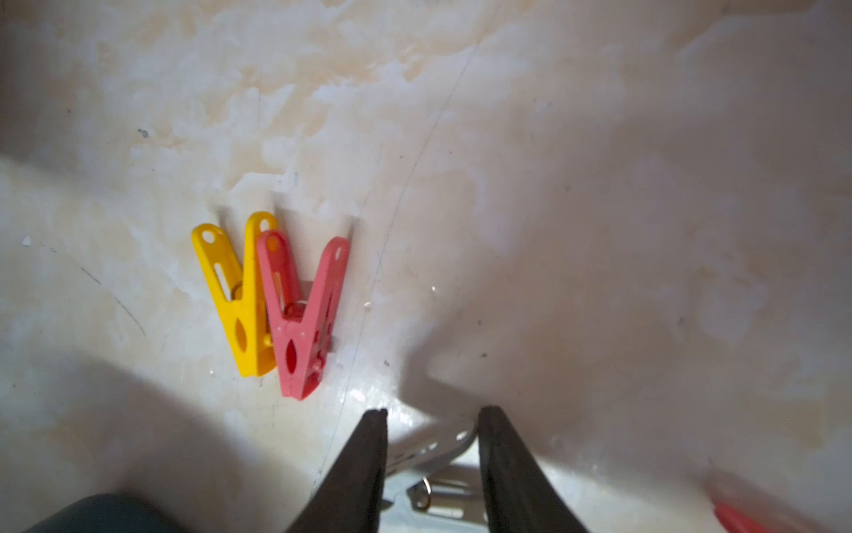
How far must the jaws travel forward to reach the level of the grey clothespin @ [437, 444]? Approximately 0.2 inches
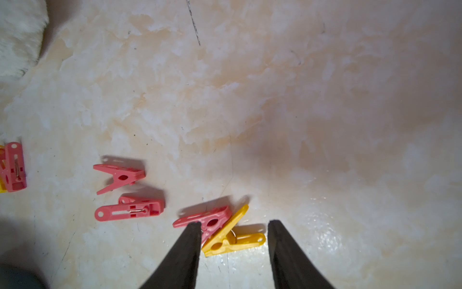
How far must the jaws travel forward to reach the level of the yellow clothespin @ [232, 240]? Approximately 1.2 inches
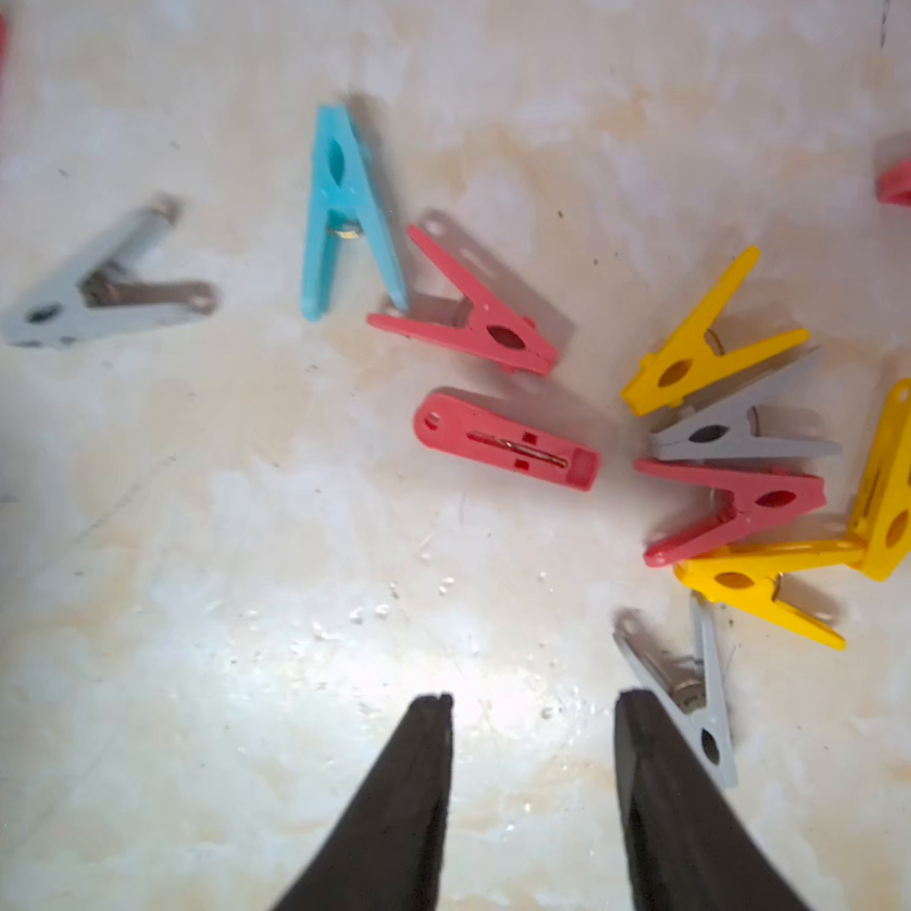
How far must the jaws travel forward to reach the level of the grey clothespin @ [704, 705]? Approximately 2.0 inches
